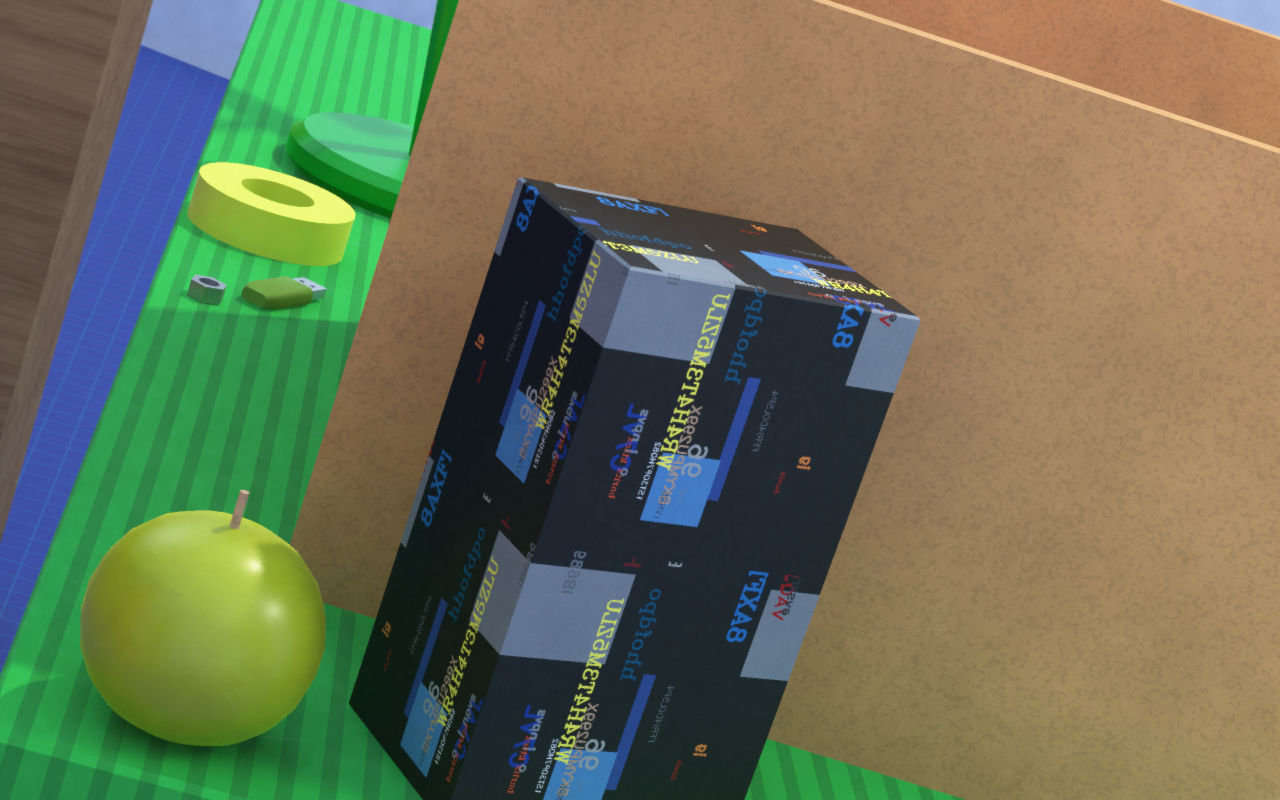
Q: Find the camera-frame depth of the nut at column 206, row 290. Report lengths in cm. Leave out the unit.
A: 115.7
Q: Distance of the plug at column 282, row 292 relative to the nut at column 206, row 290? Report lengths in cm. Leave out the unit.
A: 3.5
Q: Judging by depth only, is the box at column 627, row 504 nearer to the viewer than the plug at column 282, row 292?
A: yes
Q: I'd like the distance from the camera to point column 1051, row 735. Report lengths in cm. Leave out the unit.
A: 92.9
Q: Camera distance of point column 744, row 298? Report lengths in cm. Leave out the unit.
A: 77.4
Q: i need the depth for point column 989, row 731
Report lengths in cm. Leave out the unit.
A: 92.8
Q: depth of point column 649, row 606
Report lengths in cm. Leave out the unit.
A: 80.1
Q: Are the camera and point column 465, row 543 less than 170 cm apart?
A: yes
